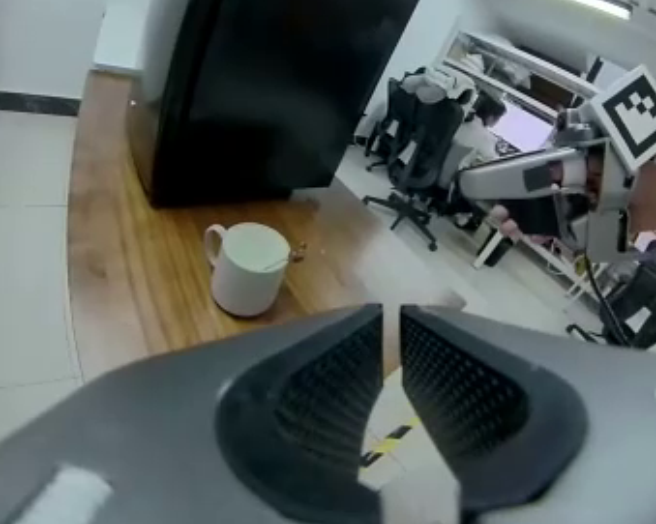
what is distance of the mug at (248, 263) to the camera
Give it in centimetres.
33.6
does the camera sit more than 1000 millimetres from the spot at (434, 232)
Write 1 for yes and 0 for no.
1
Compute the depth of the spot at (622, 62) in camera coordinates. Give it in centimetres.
167.4
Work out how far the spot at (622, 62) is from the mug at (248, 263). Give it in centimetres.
404.3
